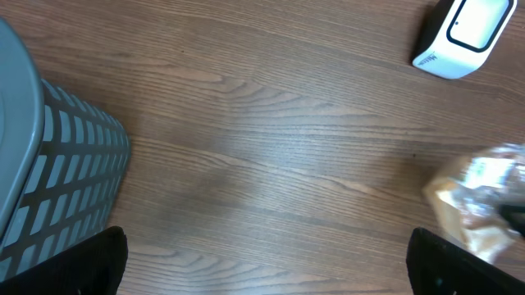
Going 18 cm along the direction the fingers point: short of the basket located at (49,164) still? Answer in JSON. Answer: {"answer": false}
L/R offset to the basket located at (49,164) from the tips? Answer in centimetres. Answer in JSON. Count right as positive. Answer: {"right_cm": -15.7}
